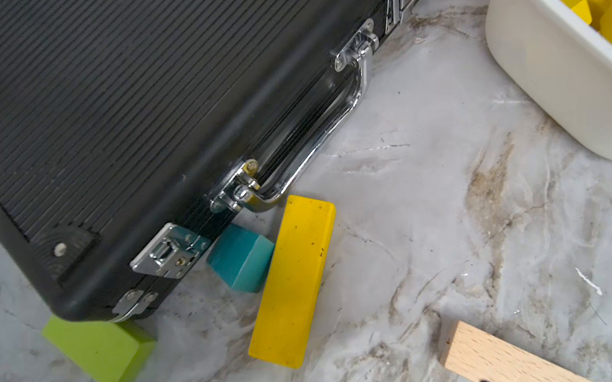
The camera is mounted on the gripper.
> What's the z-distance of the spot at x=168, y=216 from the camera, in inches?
6.3 in.
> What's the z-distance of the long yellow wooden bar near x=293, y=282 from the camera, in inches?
7.0 in.
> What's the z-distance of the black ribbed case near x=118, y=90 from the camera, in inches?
7.2 in.
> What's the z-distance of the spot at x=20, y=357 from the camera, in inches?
8.5 in.
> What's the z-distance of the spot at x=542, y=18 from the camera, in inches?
5.8 in.
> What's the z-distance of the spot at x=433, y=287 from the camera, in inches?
6.8 in.
